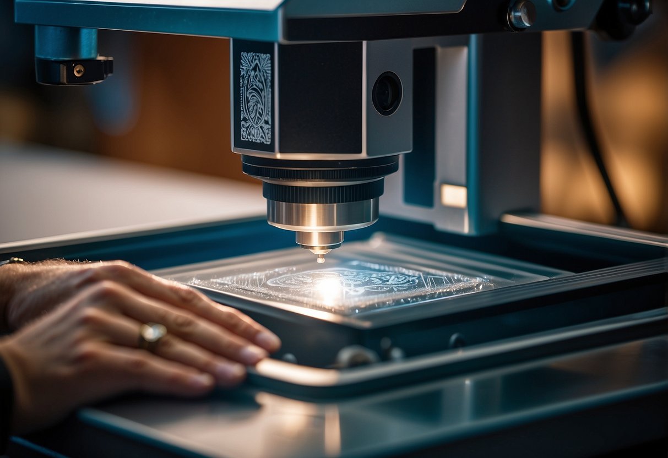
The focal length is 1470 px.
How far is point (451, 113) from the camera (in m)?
0.99
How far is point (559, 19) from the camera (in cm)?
92.9
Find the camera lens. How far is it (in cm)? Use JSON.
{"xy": [386, 93], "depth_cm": 84.1}
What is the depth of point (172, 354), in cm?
75.2
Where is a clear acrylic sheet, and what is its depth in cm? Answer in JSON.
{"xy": [358, 274], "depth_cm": 91.5}
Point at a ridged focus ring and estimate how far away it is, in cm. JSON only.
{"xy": [319, 169], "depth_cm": 82.8}
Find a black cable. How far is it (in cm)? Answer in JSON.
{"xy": [588, 121], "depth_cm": 113.7}
